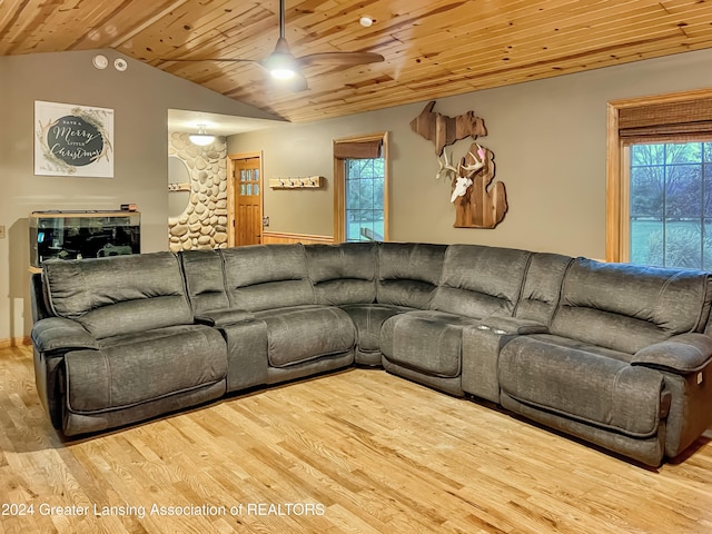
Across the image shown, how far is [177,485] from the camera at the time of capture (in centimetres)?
269

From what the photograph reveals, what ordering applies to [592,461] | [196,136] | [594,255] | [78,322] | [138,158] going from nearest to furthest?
[592,461] → [78,322] → [594,255] → [138,158] → [196,136]

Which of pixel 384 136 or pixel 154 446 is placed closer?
pixel 154 446

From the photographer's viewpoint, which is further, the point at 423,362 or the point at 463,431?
the point at 423,362

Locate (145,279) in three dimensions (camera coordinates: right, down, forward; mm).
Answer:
(-1497, 91, 3916)

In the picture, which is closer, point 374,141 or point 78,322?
point 78,322

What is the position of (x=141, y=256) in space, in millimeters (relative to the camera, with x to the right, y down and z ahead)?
(-1555, -77, 4004)

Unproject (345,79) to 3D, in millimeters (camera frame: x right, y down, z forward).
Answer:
(-103, -1834, 5395)

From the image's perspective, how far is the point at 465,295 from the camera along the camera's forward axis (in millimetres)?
4441

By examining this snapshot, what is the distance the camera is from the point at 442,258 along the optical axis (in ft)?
15.8

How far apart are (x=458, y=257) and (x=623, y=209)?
4.27 ft

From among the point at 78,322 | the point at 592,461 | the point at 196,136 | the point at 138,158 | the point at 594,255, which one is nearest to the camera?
the point at 592,461

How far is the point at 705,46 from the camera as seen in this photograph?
11.8 ft

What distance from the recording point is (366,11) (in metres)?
3.96

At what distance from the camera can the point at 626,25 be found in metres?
3.50

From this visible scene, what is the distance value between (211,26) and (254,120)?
2.32 m

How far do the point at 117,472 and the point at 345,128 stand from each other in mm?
4674

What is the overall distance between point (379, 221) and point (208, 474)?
4015 millimetres

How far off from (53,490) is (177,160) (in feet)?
20.6

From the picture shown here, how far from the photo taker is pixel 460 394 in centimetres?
388

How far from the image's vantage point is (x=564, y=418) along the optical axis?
318 cm

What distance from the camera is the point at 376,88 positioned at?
17.8ft

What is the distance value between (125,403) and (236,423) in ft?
2.20
